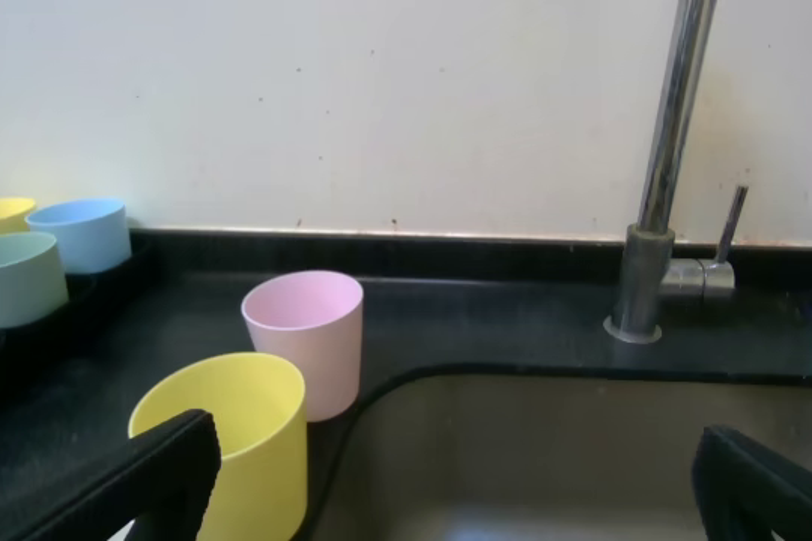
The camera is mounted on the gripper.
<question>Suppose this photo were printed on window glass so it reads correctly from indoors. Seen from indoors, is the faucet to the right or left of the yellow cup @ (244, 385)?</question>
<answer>right</answer>
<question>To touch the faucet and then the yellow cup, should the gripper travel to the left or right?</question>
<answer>left</answer>
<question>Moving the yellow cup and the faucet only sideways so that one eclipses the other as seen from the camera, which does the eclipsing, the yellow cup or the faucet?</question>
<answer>the yellow cup</answer>
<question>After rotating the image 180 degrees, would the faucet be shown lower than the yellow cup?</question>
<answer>yes</answer>
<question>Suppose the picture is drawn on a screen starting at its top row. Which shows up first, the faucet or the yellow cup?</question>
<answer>the faucet</answer>
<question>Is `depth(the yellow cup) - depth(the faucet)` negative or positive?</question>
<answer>negative</answer>
